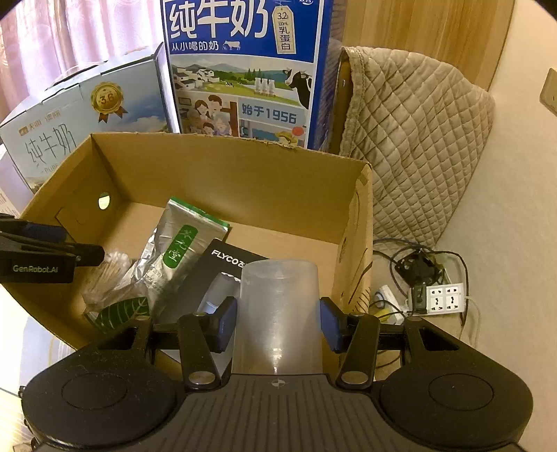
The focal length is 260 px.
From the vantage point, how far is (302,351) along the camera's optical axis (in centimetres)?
11.0

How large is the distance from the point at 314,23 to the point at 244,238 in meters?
0.257

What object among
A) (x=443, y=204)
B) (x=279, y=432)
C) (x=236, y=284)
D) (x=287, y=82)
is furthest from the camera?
(x=443, y=204)

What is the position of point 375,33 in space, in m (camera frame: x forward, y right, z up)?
(0.300, 0.158, 0.338)

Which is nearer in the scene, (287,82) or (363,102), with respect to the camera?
(287,82)

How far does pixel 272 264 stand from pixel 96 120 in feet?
1.021

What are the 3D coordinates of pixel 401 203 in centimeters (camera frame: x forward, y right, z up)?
(55.3, 28.6, 8.8)

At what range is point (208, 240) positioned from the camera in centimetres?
28.7

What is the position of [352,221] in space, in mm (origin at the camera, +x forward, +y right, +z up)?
(218, 64, 17)

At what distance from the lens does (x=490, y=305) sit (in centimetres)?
48.2

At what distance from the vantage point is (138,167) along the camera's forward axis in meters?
0.279

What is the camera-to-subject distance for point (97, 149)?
0.858 ft

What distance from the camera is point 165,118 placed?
29.3 cm

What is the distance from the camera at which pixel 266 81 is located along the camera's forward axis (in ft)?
0.855

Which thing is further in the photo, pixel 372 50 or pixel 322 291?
pixel 372 50

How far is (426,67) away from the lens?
1.057ft

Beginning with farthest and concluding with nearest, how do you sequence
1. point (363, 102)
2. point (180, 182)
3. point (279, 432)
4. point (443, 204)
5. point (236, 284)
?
point (443, 204)
point (363, 102)
point (180, 182)
point (236, 284)
point (279, 432)

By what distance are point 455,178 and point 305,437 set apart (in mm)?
662

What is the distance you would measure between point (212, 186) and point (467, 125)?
521 millimetres

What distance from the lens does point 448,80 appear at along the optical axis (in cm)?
33.9

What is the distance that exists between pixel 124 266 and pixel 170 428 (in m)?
0.267

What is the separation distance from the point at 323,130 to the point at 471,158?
0.421 metres

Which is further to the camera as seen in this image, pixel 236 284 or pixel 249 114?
pixel 249 114
